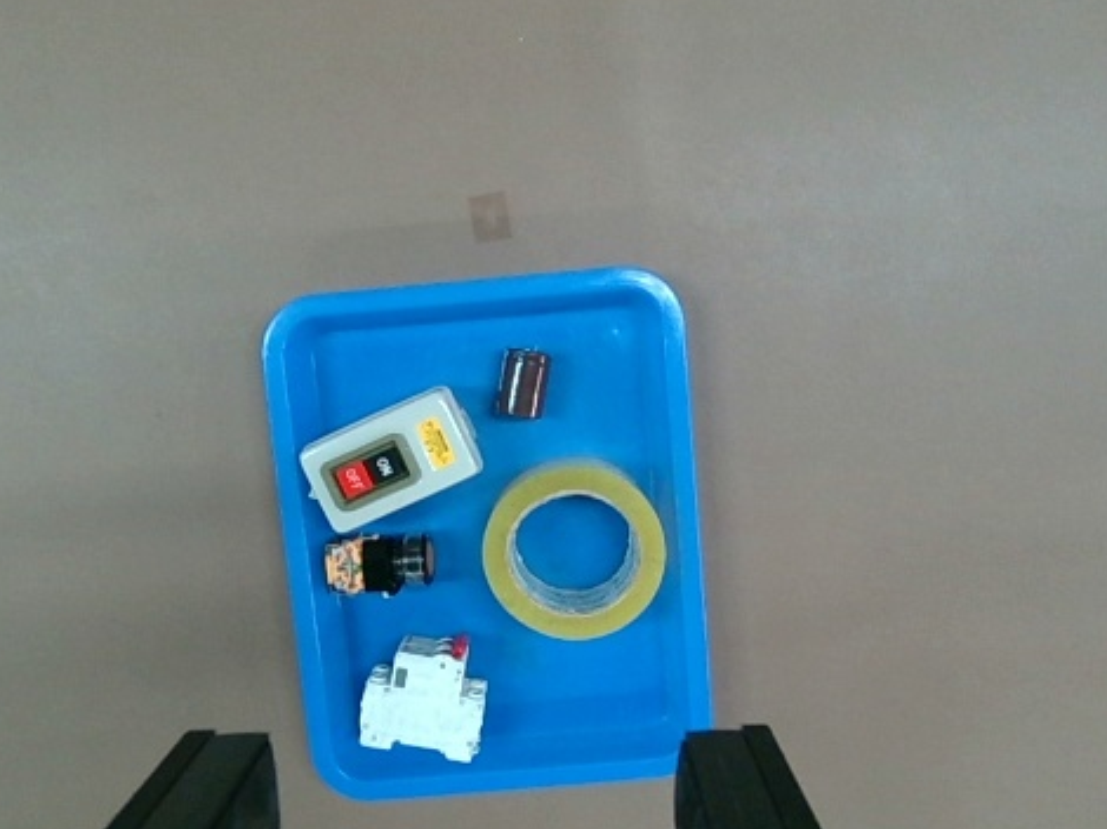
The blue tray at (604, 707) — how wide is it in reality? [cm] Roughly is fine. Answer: 26cm
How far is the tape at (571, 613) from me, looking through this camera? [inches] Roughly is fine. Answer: 23in
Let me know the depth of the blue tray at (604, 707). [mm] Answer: 623mm
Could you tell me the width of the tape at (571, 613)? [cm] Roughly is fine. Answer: 11cm
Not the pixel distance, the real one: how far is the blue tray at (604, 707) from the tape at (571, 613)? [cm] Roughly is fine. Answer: 9cm
